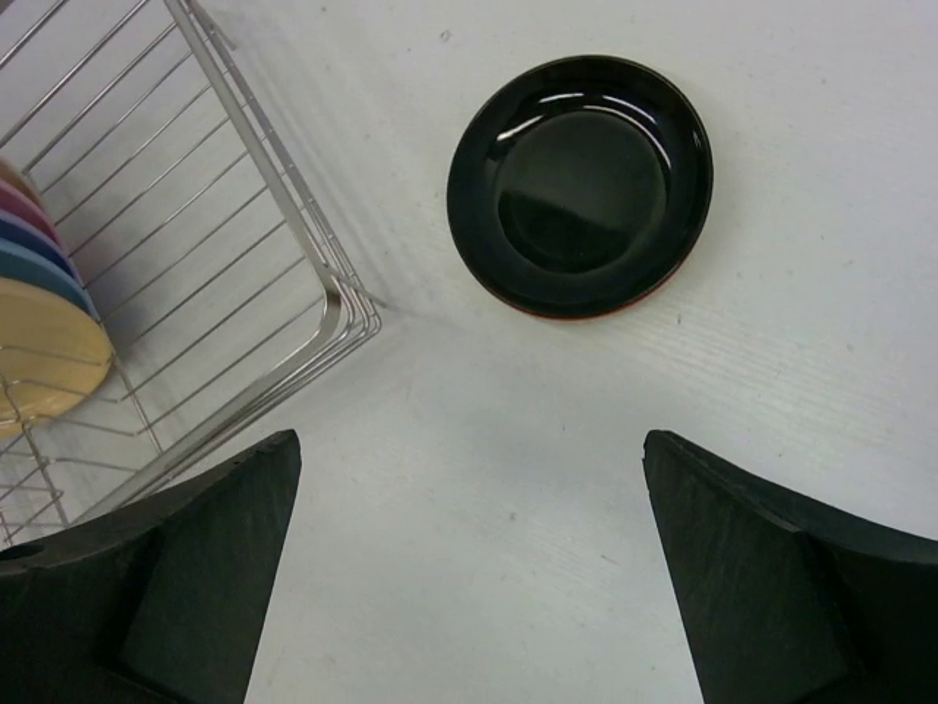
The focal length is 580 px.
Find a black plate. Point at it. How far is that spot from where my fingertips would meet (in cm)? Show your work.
Where the fingertips would meet: pixel (468, 446), depth ≈ 14.9 cm
Black plate: pixel (578, 194), depth ≈ 33.7 cm
Forward = object depth - fingertip depth = 33.7 - 14.9 = 18.8 cm
Right of the fingertips ≈ 6.2 cm
Down from the fingertips ≈ -11.8 cm
Distance = sqrt(forward^2 + right^2 + down^2) = sqrt(18.8^2 + 6.2^2 + (-11.8)^2) = 23.0 cm
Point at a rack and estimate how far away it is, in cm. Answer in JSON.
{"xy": [229, 297], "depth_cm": 42.0}
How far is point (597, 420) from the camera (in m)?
0.346
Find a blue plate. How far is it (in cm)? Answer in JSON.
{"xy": [21, 264], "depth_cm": 35.2}
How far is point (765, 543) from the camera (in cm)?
8.7
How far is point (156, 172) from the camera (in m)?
0.441
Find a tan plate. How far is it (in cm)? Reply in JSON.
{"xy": [53, 348], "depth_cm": 38.4}
